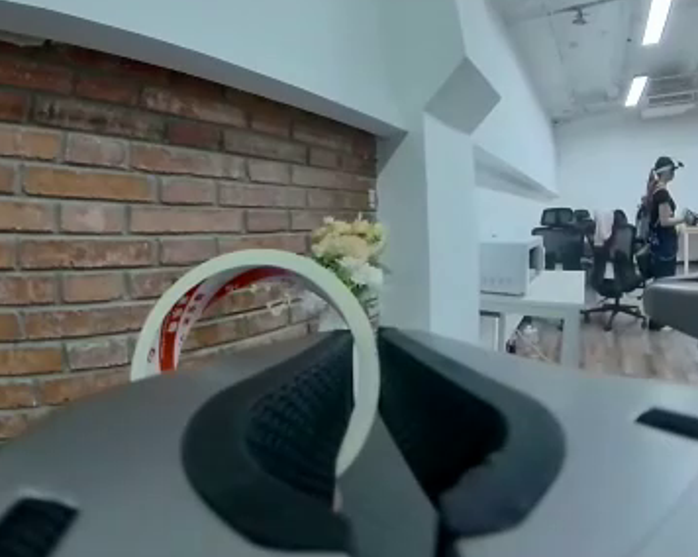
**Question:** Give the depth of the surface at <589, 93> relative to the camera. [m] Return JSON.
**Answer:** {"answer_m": 2.858}

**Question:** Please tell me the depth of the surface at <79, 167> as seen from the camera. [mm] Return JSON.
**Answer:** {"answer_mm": 331}

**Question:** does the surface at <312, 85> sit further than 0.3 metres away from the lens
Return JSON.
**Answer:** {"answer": true}

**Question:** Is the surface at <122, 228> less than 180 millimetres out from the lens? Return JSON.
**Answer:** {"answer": false}

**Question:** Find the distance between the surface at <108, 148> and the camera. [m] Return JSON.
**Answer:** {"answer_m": 0.354}

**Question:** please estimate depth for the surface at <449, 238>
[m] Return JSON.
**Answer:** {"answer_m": 0.869}

